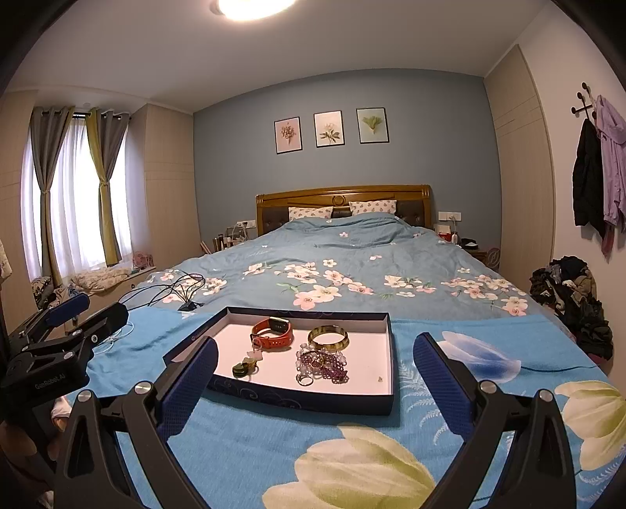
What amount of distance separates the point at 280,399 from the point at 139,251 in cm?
284.7

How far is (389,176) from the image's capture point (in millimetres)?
2178

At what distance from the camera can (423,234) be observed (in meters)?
1.76

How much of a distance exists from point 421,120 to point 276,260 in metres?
2.13

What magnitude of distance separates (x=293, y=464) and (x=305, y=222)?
2.07m

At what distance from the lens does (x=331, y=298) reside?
669mm

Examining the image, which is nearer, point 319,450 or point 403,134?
point 319,450

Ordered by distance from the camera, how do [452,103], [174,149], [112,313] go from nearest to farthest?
[112,313] → [452,103] → [174,149]

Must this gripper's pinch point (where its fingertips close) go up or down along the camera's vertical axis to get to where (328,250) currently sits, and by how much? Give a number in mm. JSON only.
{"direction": "up", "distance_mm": 149}

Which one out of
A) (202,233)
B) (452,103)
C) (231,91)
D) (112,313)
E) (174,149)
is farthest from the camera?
(202,233)

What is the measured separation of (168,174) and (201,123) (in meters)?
0.88

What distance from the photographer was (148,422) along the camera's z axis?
46 mm

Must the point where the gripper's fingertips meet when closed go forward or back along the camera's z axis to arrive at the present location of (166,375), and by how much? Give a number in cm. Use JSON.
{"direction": "back", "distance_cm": 5.7}

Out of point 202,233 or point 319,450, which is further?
point 202,233

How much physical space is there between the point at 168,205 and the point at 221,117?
128.2 cm

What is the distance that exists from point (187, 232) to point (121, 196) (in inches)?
40.40

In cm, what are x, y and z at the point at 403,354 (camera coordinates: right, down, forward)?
(12.5, 11.6, 30.8)

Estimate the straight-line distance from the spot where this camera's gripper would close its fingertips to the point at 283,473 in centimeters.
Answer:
14.2

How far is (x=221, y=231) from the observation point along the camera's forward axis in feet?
9.29

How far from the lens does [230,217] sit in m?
2.75

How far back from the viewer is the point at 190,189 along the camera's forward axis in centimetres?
268.3

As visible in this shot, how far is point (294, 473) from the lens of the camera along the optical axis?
5.96 inches

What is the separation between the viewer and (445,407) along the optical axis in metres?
0.07

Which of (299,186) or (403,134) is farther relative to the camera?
(299,186)

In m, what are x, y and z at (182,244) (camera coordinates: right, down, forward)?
(-1.630, -0.332, 2.637)

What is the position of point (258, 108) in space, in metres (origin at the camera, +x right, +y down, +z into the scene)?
(-0.657, -1.899, 2.285)

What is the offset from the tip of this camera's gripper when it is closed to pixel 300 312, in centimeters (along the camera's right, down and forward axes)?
(-2.4, 3.3, 27.9)
